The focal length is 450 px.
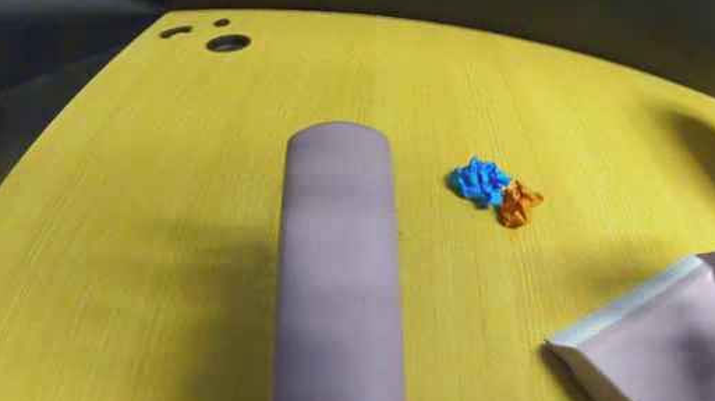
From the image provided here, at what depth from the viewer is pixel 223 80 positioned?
1.426 ft

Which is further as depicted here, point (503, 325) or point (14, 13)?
point (14, 13)

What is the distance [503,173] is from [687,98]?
0.518m

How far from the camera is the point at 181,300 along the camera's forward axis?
0.819 feet

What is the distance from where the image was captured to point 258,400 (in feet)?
0.685

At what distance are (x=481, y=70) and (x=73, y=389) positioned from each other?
522mm

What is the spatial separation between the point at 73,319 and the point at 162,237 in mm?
89

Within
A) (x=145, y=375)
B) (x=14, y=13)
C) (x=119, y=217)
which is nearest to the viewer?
(x=145, y=375)

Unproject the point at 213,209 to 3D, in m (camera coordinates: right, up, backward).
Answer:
(-0.102, -0.006, -0.305)

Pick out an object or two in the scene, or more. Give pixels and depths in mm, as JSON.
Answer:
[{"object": "broom", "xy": [339, 309], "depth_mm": 110}, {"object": "yellow desk", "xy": [68, 336], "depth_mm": 221}, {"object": "dustpan", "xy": [687, 358], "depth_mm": 235}, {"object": "blue crumple", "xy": [478, 180], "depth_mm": 330}]

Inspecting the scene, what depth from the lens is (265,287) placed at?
0.860 ft

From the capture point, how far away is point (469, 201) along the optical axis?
333 mm

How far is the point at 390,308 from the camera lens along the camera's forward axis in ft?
0.376

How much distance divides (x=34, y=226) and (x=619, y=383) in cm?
43.6

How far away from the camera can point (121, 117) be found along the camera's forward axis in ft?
1.259

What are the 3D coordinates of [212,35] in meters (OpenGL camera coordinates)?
(-0.180, 0.247, -0.518)

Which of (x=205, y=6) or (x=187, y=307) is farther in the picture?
(x=205, y=6)

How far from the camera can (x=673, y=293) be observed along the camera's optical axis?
0.891 feet
